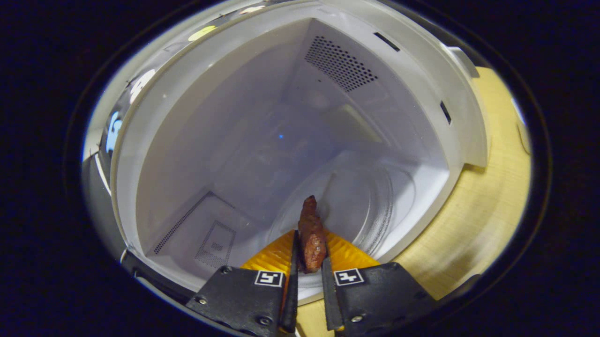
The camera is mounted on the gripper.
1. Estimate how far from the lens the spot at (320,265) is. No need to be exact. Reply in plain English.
The spot at (320,265) sits 8cm from the camera.
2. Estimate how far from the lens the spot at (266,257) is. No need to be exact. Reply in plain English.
The spot at (266,257) sits 9cm from the camera.
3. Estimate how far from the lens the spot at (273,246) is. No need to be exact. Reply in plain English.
The spot at (273,246) sits 11cm from the camera.
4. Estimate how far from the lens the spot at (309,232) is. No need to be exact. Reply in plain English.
The spot at (309,232) sits 11cm from the camera.
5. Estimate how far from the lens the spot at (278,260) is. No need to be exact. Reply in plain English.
The spot at (278,260) sits 9cm from the camera.
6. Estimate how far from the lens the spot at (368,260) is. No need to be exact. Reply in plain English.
The spot at (368,260) sits 8cm from the camera.
